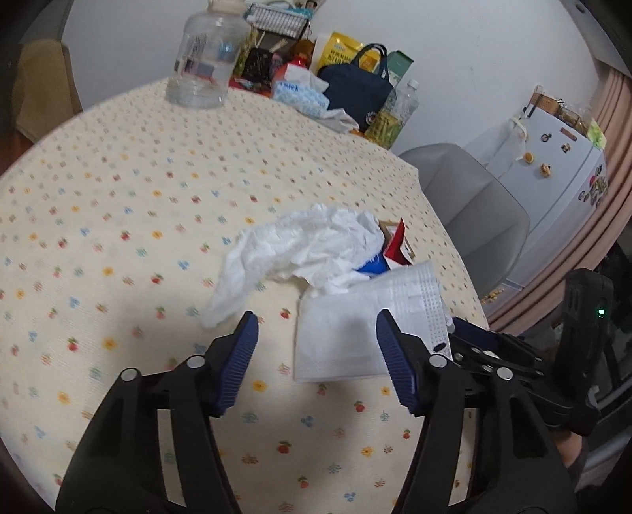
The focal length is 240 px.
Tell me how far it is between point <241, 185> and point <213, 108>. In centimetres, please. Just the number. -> 24.4
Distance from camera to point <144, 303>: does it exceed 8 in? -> No
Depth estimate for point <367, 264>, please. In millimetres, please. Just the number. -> 198
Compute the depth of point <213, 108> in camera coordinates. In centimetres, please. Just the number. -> 34.7
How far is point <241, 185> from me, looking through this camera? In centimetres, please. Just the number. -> 23.2
